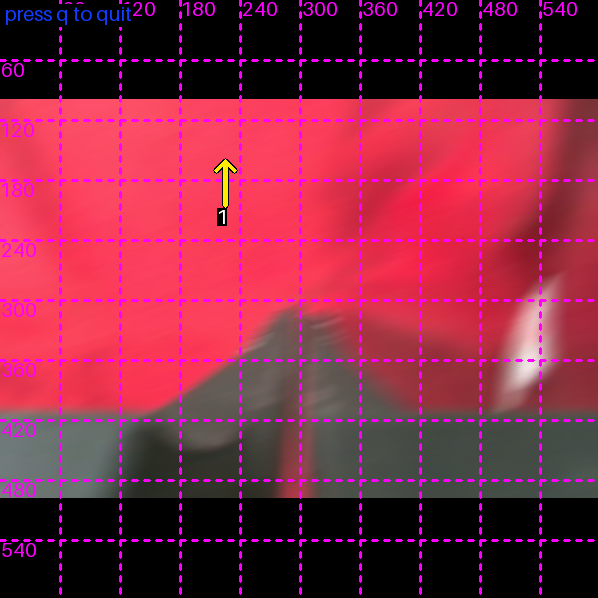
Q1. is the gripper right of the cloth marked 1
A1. Yes.

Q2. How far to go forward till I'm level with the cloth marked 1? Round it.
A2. ~6 cm.

